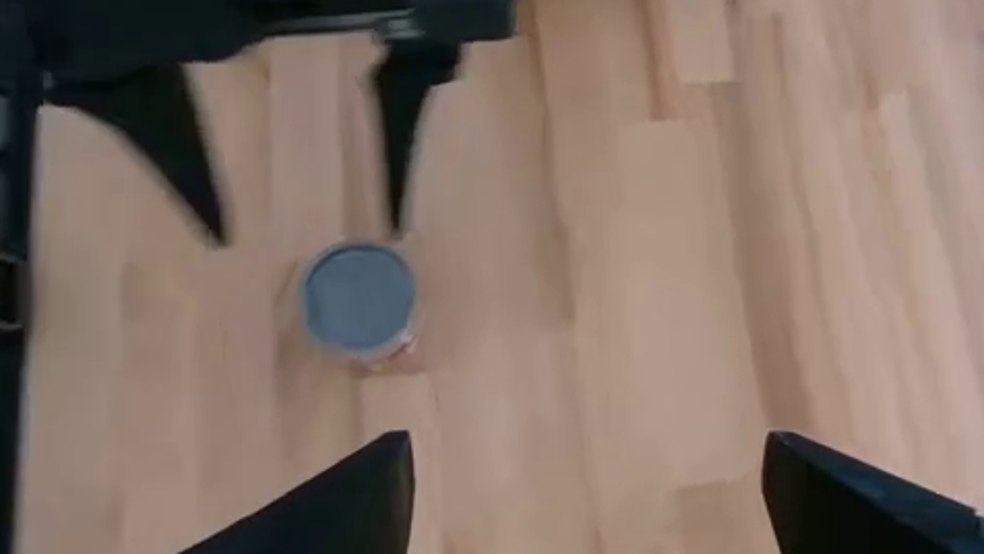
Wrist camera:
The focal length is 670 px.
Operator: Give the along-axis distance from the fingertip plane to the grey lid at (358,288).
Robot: 25.8 centimetres
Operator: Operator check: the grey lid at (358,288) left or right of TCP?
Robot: left
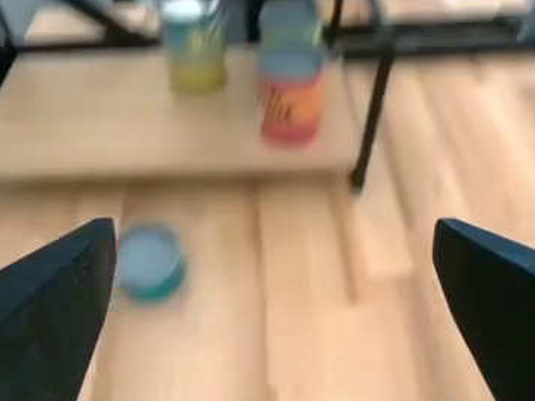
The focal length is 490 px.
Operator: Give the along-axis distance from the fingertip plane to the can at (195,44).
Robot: 42.6 centimetres
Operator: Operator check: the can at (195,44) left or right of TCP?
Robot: left
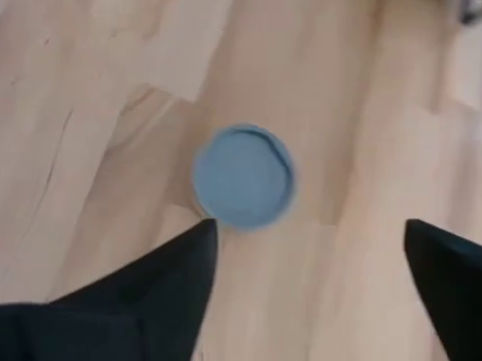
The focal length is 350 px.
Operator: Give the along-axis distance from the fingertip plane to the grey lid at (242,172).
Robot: 10.3 centimetres
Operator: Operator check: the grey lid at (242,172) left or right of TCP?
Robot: left
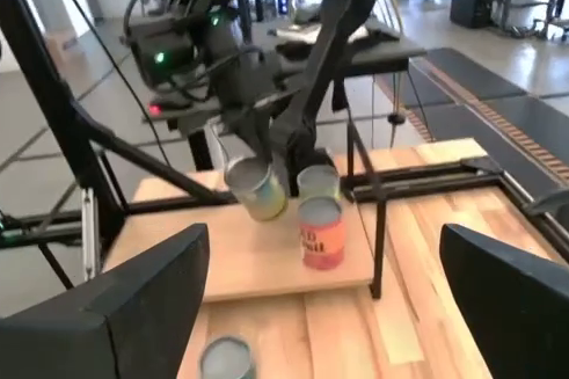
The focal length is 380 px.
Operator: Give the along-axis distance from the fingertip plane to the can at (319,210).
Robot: 36.4 centimetres
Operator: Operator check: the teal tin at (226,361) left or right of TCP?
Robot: left
